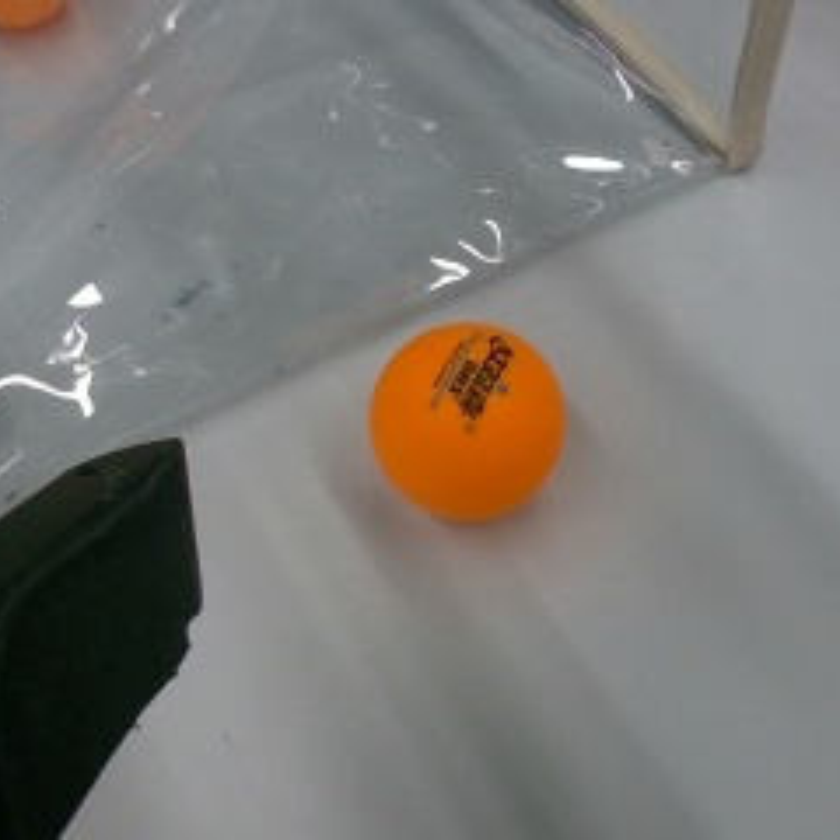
Q: Hey, how wide's the orange ball located at 467,421?
(A) 130 millimetres (B) 242 millimetres (C) 37 millimetres (D) 69 millimetres
A: C
Q: What's the depth of the orange ball located at 467,421 in this frame?
(A) 224 millimetres (B) 52 millimetres (C) 138 millimetres (D) 85 millimetres
A: C
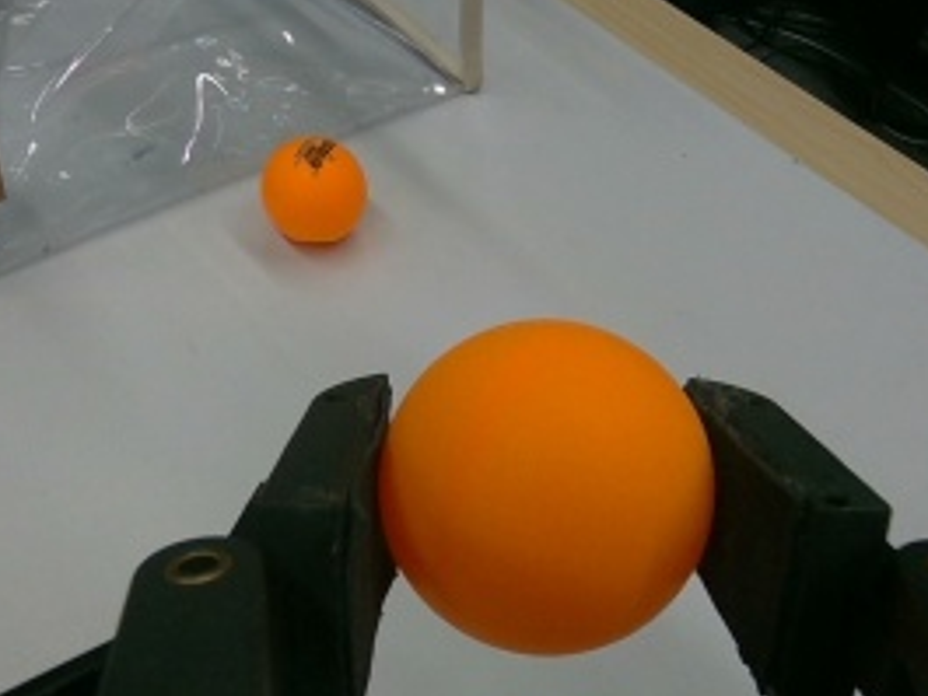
Q: What's the depth of the orange ball located at 313,183 in this frame?
(A) 194 millimetres (B) 275 millimetres (C) 97 millimetres (D) 138 millimetres
A: B
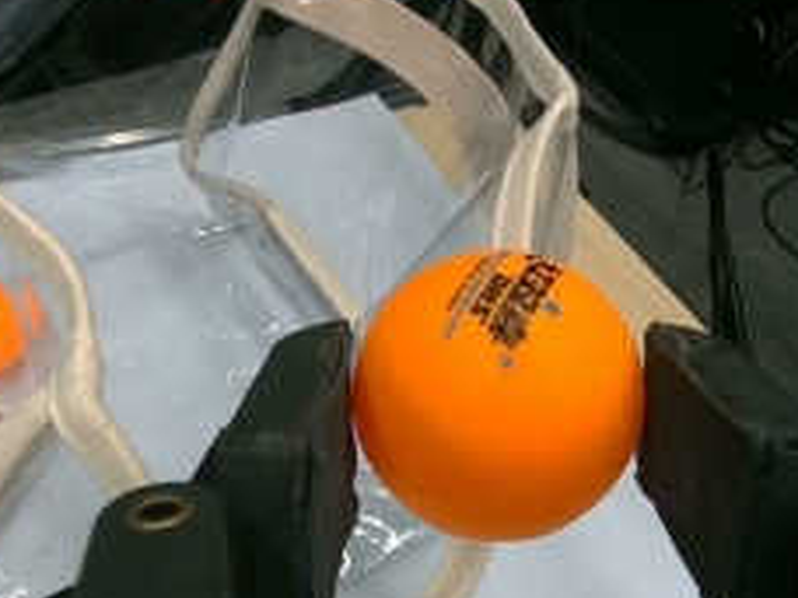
Q: What's the depth of the bag located at 372,152 in this frame?
(A) 772 millimetres (B) 1271 millimetres (C) 469 millimetres (D) 285 millimetres
A: C
